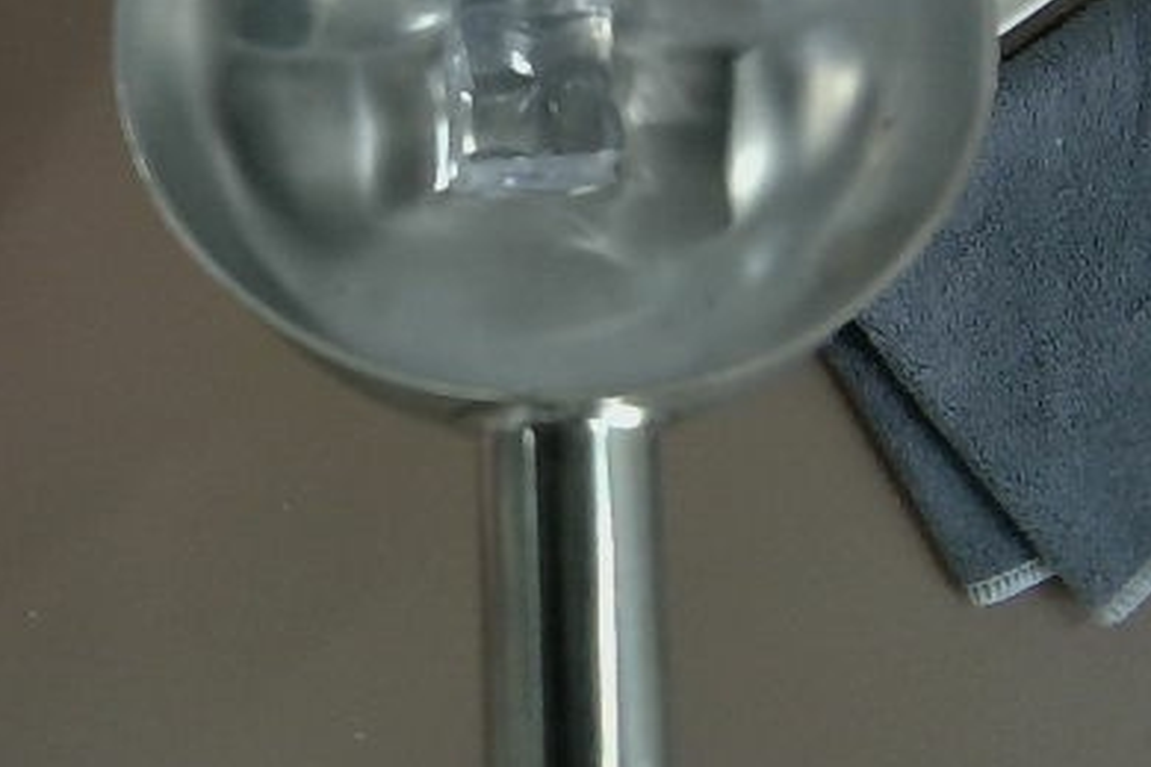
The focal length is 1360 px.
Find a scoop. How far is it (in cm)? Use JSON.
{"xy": [807, 10], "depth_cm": 16.8}
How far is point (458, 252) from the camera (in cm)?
14.8
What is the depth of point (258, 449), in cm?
35.9
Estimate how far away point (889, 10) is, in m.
0.168
